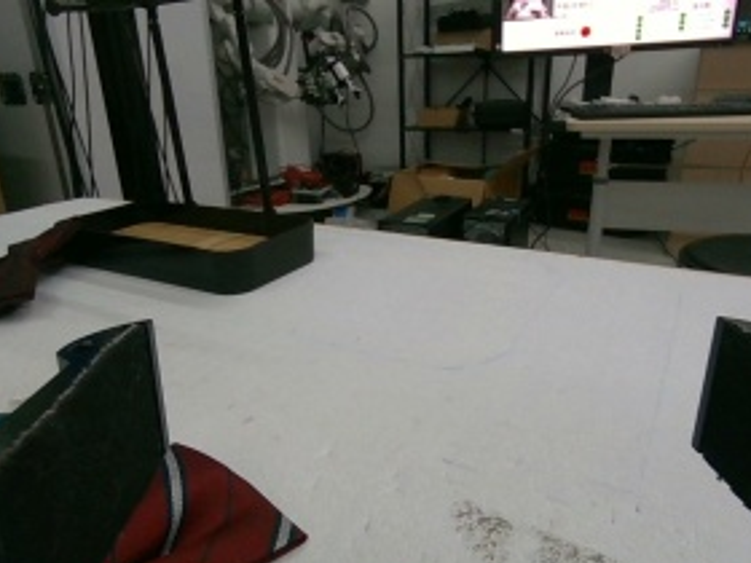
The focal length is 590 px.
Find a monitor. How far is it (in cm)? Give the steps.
Position in the image: (535, 30)
Edge pixels: (500, 26), (730, 26)
Apparent size = 730 − 500 = 230 px
Actual size ≈ 57.1 cm
Depth = focal length × actual size ÷ apparent size = 590 × 57.1 ÷ 230 = 146.5 cm
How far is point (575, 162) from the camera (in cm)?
269.4
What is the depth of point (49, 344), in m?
0.323
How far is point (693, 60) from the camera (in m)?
2.557
